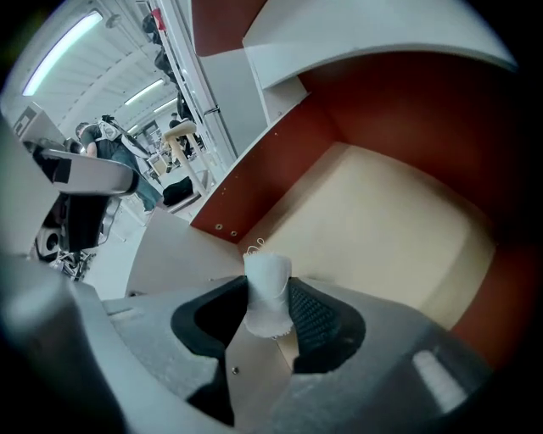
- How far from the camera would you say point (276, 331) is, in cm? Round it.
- It's 10 centimeters away.
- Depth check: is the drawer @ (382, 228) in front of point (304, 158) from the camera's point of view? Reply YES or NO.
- YES
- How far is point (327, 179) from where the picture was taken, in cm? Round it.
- Approximately 18 centimeters.
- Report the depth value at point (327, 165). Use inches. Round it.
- I'd say 8 inches.
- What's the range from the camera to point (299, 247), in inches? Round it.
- 7 inches or so.
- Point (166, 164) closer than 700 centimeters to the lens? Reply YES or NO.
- YES
